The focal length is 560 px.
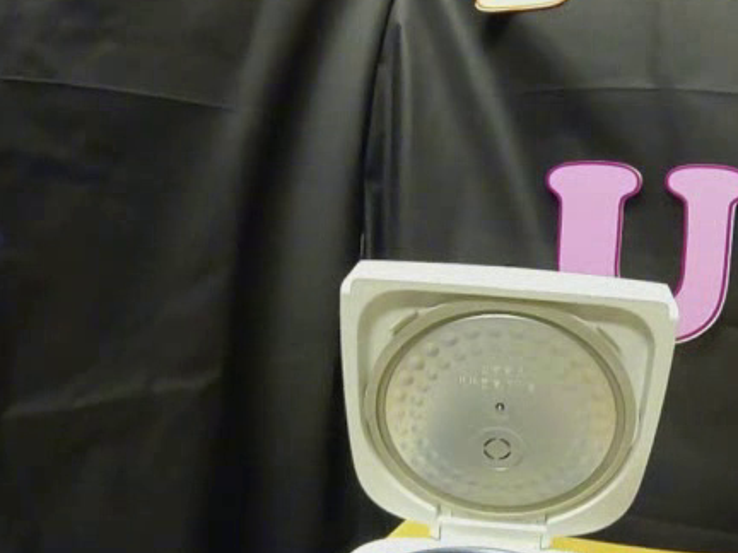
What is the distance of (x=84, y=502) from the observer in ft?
1.691

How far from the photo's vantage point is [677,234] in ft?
2.142

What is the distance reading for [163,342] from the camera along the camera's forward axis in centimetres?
61.3

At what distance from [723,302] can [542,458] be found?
431mm

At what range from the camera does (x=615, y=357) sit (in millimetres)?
331

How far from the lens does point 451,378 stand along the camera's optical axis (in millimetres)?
376

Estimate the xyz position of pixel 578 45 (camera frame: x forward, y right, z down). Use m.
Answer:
(0.755, 0.305, -0.431)

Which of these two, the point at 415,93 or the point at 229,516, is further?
the point at 415,93

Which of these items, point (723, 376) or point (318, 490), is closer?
point (723, 376)

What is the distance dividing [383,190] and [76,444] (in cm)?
62.5

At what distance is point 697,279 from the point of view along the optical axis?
2.069 ft

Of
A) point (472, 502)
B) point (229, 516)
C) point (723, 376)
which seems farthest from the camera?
point (229, 516)

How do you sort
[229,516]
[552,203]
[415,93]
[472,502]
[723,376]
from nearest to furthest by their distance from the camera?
[472,502], [723,376], [229,516], [552,203], [415,93]

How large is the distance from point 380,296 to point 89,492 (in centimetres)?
44.7

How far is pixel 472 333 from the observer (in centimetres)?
36.2

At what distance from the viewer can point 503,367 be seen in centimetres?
36.2

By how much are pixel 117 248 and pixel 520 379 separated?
18.07 inches

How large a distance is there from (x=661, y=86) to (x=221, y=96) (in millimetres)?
608

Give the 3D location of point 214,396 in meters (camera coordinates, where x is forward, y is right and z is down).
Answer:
(0.660, -0.202, 0.165)

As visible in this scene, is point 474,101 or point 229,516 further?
point 474,101

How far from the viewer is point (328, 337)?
82.6cm

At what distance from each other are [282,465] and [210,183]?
455 mm

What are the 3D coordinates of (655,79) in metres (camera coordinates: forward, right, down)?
(0.674, 0.395, -0.345)
